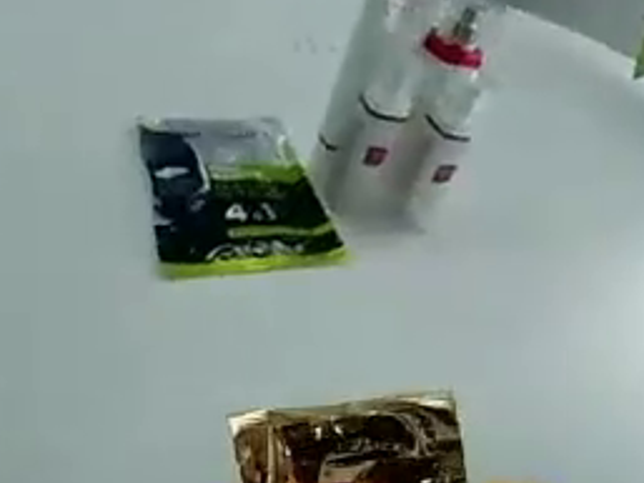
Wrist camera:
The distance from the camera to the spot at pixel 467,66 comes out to 32 centimeters.
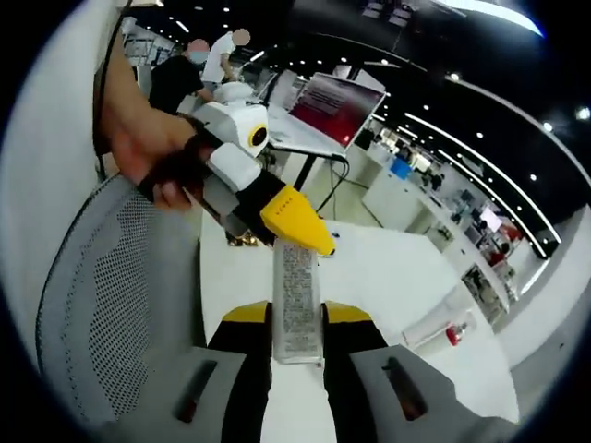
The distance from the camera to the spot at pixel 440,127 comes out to 386 centimeters.
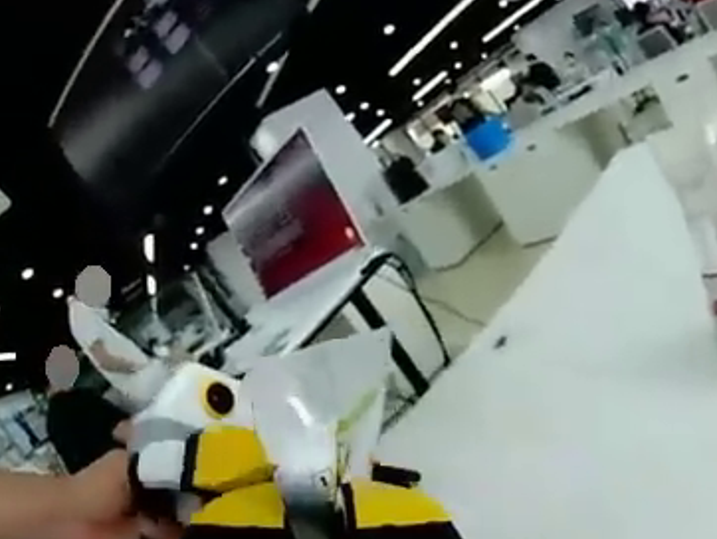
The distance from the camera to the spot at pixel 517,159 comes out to 272 centimeters.
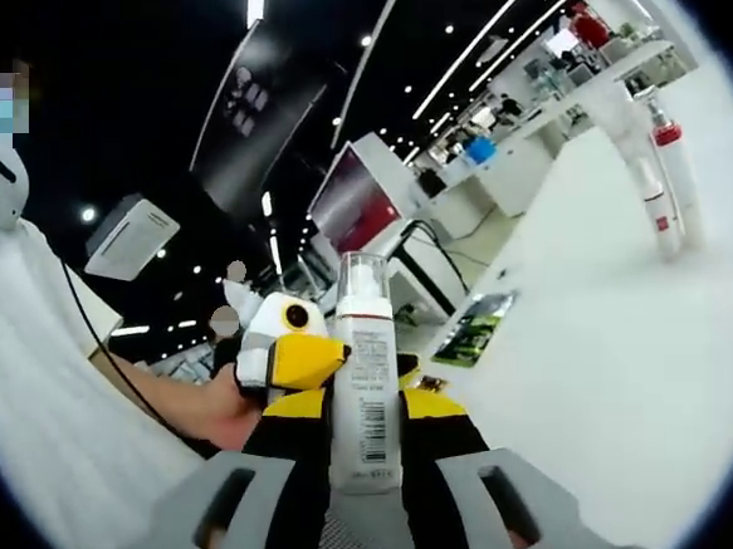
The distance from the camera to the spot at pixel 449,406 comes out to 9 centimeters.
